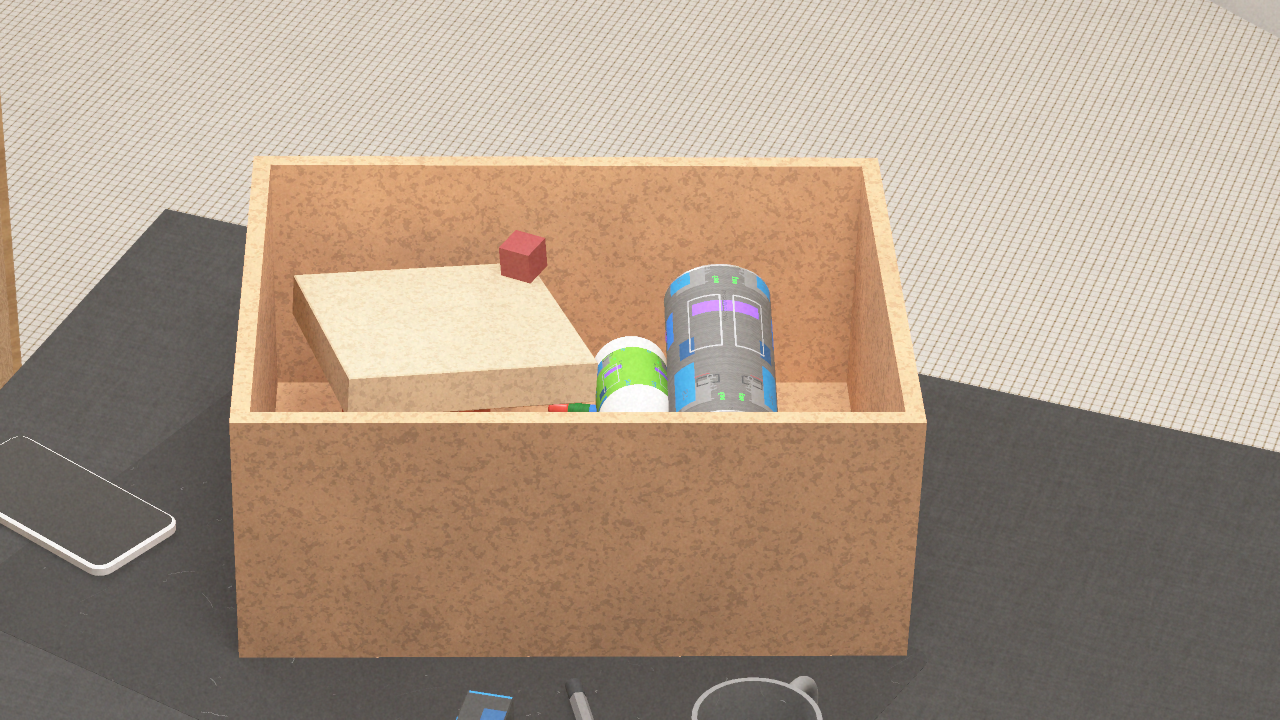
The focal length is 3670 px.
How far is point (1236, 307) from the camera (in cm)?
427.1
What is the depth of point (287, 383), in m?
2.427
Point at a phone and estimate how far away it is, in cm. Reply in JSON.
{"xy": [75, 509], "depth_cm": 229.4}
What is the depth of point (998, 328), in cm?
422.0
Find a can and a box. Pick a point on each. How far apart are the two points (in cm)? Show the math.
Can: at (719, 341), depth ≈ 221.5 cm
Box: at (442, 340), depth ≈ 224.1 cm
Offset in the image plane ≈ 16.8 cm
Depth offset = 224.1 - 221.5 = 2.6 cm
Straight-line distance = sqrt(offset in the image plane^2 + depth offset^2) = sqrt(16.8^2 + 2.6^2) = 17.0 cm
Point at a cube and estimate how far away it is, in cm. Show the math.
Pixel: (523, 256)
Edges: (499, 250), (546, 263)
Size in the image = sqrt((546 - 499)^2 + (263 - 250)^2) = 49 px
Actual size ≈ 3.2 cm
Depth = focal length * actual size / size in the image = 3670 * 3.2 / 49 = 239.7 cm
